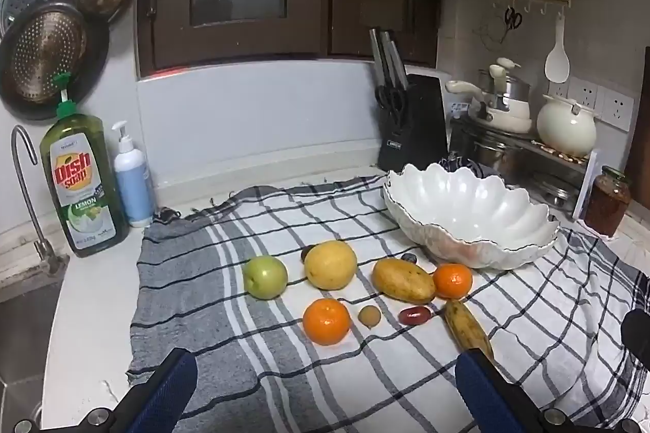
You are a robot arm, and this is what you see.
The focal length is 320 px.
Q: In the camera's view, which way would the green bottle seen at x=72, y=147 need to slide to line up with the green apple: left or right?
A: Right.
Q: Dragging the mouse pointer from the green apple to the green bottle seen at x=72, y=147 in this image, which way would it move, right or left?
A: Left.
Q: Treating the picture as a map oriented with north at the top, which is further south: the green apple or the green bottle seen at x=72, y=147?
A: The green apple.
